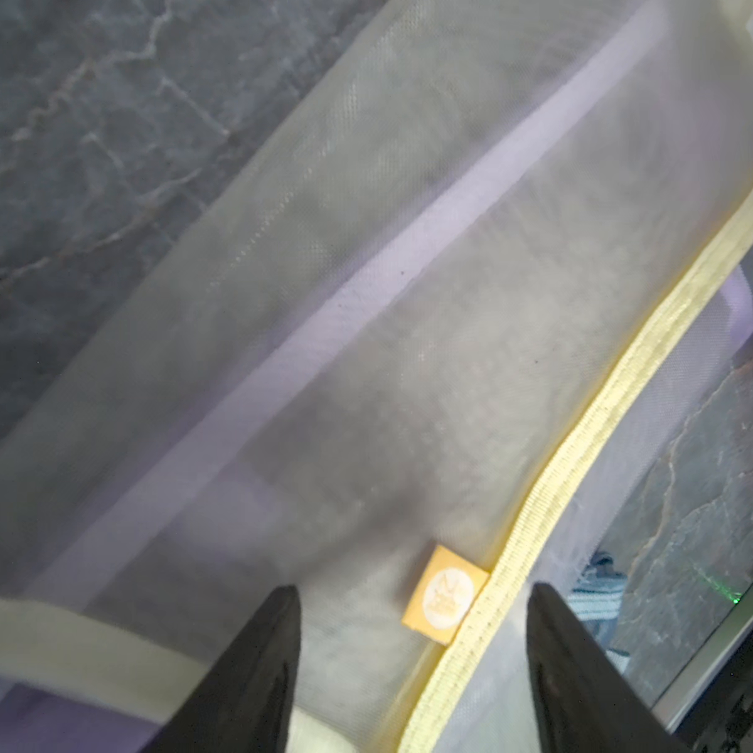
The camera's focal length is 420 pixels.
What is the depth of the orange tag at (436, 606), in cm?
12.1
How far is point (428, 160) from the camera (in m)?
0.100
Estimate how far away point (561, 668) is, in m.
0.074
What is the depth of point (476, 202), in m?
0.107
